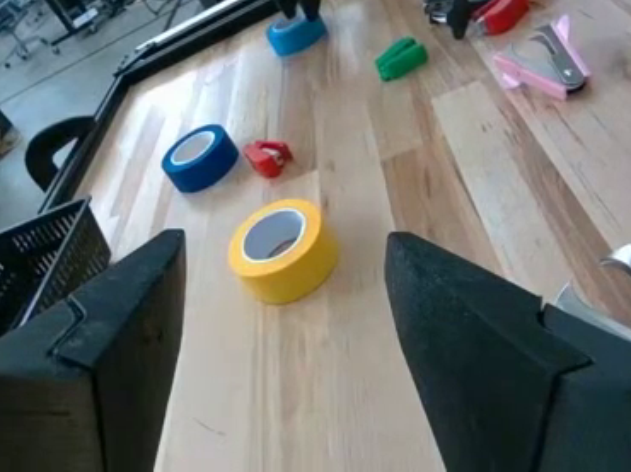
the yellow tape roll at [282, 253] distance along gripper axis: 7 inches
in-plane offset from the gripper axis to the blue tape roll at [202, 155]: Left by 2 inches, down by 3 inches
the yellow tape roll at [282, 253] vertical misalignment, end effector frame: Down by 4 inches
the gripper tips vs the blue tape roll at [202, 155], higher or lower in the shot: Lower
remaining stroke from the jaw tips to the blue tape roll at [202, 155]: 13 inches
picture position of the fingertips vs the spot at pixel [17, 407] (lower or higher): Higher
